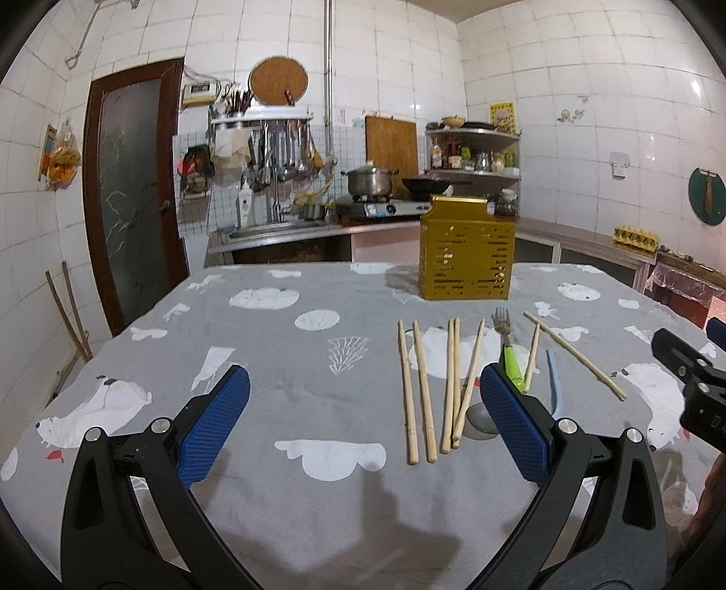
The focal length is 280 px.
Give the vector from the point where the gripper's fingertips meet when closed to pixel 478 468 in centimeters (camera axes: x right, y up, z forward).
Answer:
(8.2, -9.1, 2.5)

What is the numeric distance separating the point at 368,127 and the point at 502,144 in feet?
3.539

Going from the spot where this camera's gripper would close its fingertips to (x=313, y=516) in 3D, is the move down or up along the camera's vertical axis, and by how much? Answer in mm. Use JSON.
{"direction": "down", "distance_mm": 105}

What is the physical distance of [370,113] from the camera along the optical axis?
5.455ft

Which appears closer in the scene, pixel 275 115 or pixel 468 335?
pixel 468 335

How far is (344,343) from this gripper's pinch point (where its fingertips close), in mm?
198

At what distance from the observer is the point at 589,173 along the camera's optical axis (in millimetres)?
1304

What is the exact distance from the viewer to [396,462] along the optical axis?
16.9 centimetres

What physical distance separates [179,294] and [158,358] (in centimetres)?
23.0

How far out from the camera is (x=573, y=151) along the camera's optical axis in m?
1.356

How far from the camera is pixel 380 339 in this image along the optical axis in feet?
1.098

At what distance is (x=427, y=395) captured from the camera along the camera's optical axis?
0.763 ft

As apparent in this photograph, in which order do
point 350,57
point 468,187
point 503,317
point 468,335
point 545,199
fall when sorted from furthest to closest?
1. point 468,187
2. point 545,199
3. point 350,57
4. point 503,317
5. point 468,335

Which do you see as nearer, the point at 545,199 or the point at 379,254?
the point at 379,254

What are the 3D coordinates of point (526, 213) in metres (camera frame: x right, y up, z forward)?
(1.270, 0.588, 1.858)

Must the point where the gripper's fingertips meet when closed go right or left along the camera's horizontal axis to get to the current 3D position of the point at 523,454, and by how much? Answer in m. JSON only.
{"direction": "right", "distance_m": 0.050}

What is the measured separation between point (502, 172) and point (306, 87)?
4.919ft

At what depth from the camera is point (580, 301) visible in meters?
0.408

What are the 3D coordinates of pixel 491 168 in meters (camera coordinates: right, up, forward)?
(0.960, 0.904, 1.808)

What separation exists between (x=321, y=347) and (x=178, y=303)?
0.303 meters

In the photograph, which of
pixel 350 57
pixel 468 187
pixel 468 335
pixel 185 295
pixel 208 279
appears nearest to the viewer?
pixel 468 335

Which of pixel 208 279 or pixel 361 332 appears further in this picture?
pixel 208 279

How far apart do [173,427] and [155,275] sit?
1.740 meters

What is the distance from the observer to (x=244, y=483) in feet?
0.477

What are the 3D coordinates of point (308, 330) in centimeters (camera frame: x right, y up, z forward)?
(-7.1, -5.3, 35.7)

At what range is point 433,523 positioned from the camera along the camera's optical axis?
12.0 centimetres

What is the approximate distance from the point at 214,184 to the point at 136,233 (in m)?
0.564
